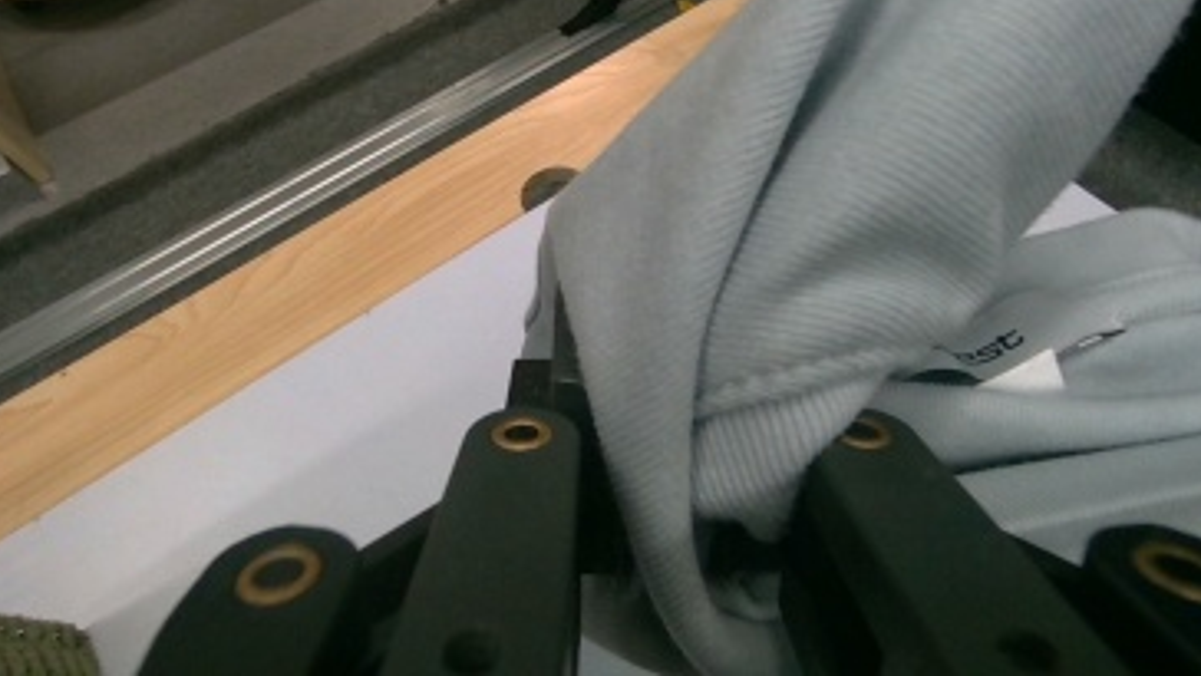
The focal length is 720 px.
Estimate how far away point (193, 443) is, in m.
0.392
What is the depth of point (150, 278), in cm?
117.8
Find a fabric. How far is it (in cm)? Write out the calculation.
Position in the image: (783, 235)
Endpoints: (668, 90), (995, 289)
Size in pixels = sqrt((995 - 668)^2 + (289 - 90)^2) = 383 px
True size ≈ 3.9 cm
Depth = focal length * true size / size in pixels = 720 * 3.9 / 383 = 7.3 cm
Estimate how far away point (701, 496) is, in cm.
7.6
